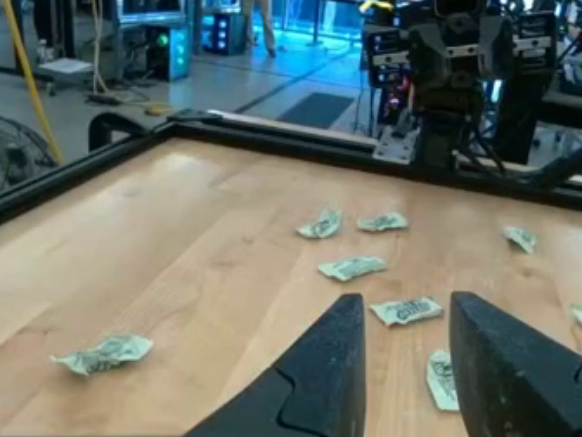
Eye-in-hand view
[request] Camera-to-point x=272, y=56 range in centimetres?
[reply] ~518.9 cm.
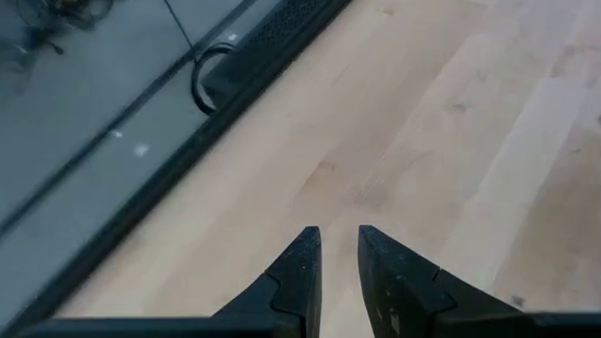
[request] Camera-to-point x=109, y=200 range in centimetres?
[reply] ~146.2 cm.
